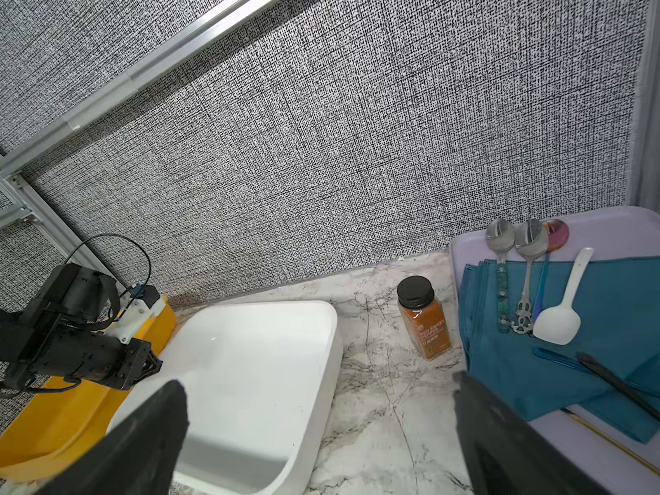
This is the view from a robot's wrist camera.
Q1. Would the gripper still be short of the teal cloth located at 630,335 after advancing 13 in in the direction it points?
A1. nope

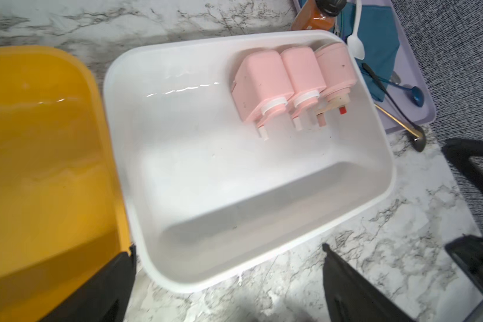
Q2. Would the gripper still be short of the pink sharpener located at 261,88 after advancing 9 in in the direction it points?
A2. nope

